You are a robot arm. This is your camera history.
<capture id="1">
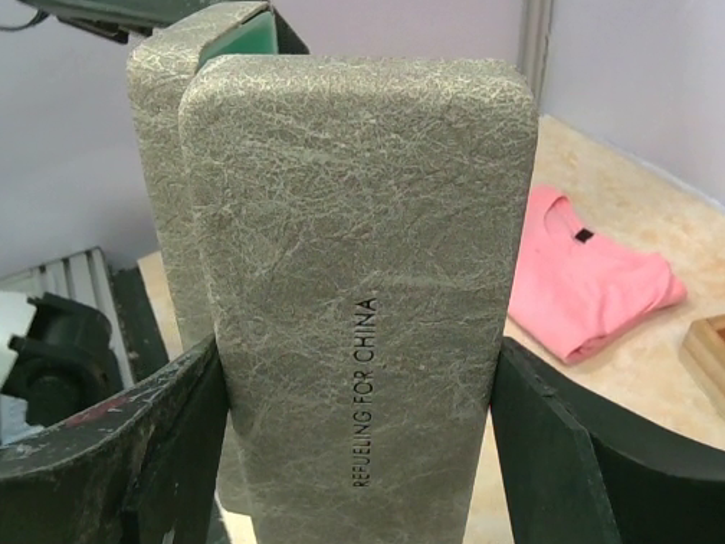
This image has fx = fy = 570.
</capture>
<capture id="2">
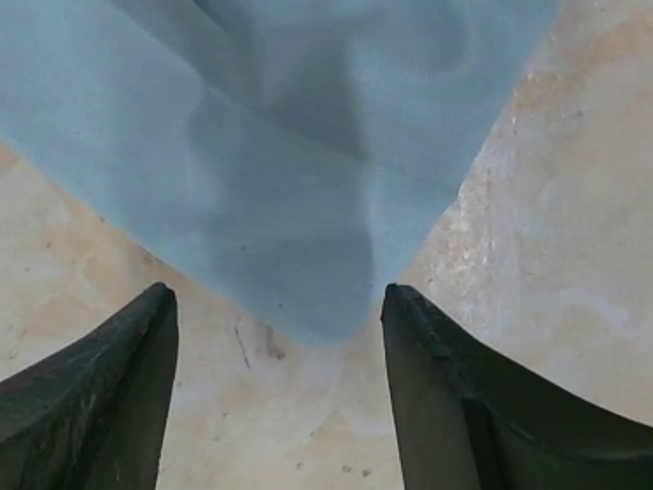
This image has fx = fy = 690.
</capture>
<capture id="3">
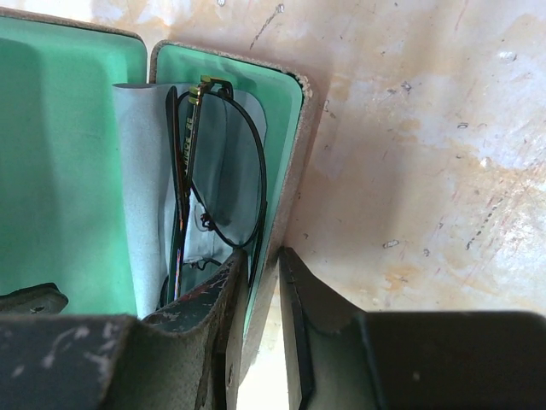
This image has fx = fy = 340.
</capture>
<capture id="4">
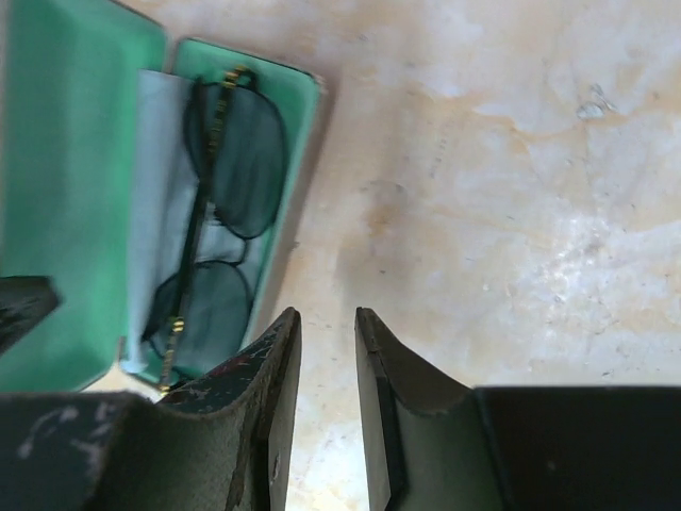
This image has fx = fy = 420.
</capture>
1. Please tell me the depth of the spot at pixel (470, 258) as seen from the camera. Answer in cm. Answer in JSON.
{"value_cm": 16.9}
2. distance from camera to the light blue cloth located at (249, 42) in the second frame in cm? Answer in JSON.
{"value_cm": 14.9}
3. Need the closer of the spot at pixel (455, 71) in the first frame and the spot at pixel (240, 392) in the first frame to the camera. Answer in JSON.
{"value": "spot at pixel (455, 71) in the first frame"}
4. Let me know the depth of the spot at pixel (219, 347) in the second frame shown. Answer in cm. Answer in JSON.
{"value_cm": 17.4}
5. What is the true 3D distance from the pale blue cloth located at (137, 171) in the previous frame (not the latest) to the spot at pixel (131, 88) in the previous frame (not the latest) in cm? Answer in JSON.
{"value_cm": 3.1}
